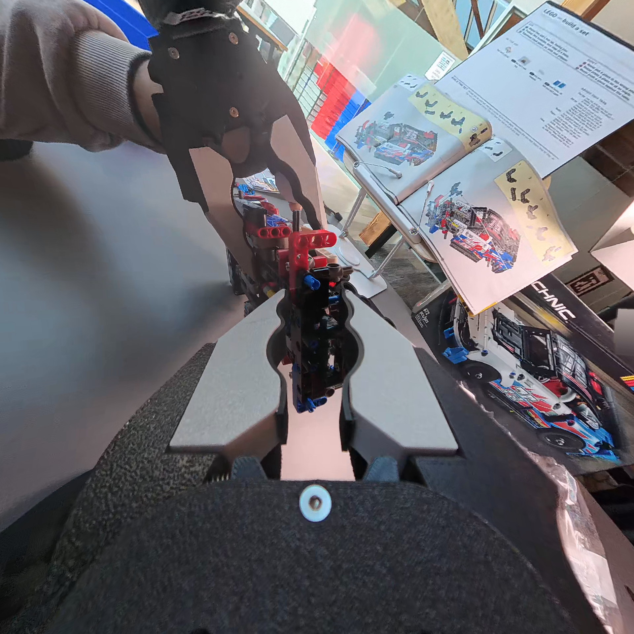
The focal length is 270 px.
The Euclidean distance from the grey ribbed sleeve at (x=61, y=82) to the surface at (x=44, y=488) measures 29 centimeters.
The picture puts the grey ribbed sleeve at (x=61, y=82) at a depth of 21 centimeters.
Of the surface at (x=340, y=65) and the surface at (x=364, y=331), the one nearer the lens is the surface at (x=364, y=331).
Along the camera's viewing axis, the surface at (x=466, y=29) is 337 centimeters out.
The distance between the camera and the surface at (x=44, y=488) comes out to 17 centimeters.
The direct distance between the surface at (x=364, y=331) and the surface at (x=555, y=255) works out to 53 centimeters.
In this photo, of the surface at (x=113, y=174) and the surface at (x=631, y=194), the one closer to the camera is the surface at (x=113, y=174).
